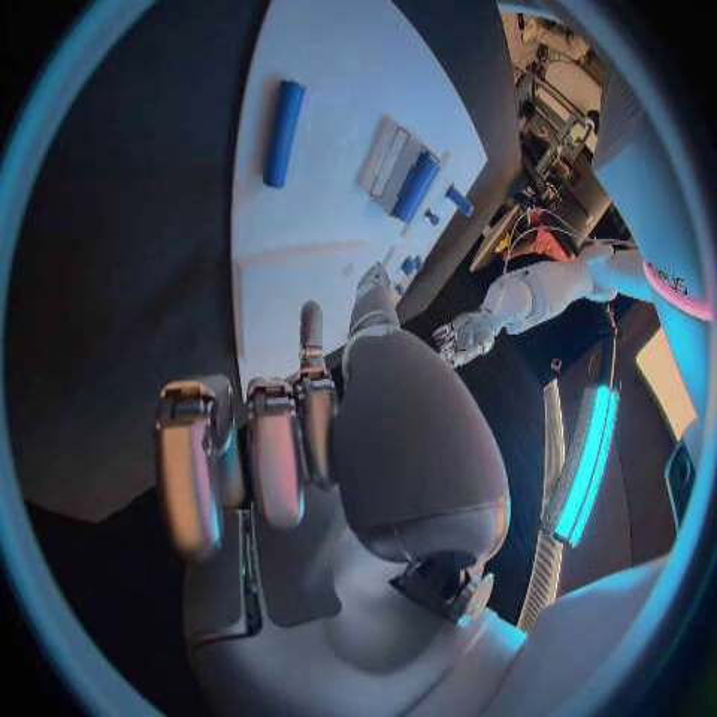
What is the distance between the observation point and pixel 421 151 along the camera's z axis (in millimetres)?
140

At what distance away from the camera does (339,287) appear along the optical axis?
0.258 meters

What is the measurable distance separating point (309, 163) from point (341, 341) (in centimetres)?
29.9

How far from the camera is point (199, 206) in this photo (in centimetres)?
8.3

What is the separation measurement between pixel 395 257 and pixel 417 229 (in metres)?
0.050

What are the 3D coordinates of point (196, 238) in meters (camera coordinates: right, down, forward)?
(-0.099, -0.061, 0.095)

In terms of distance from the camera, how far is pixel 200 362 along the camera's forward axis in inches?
6.63

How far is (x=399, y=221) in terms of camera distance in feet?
0.772

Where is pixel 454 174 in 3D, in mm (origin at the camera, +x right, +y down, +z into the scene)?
(146, -213, 221)

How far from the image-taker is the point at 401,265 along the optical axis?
327 millimetres

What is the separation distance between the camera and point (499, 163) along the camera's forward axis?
282 millimetres

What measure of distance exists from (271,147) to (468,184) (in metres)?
0.349

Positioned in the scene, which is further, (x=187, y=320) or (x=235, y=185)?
(x=187, y=320)

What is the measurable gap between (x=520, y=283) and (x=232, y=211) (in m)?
0.500

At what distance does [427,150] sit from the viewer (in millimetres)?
141

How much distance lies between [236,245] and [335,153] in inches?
3.53

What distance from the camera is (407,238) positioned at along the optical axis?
0.900 ft

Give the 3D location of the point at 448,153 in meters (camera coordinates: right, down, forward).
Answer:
(0.118, -0.204, 0.182)

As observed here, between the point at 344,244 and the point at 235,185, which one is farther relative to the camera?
the point at 344,244

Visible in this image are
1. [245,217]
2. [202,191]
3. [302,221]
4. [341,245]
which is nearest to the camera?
[202,191]

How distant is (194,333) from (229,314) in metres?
0.035

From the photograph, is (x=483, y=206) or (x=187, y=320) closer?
(x=187, y=320)

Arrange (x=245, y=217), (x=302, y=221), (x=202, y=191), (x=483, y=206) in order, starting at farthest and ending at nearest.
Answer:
1. (x=483, y=206)
2. (x=302, y=221)
3. (x=245, y=217)
4. (x=202, y=191)
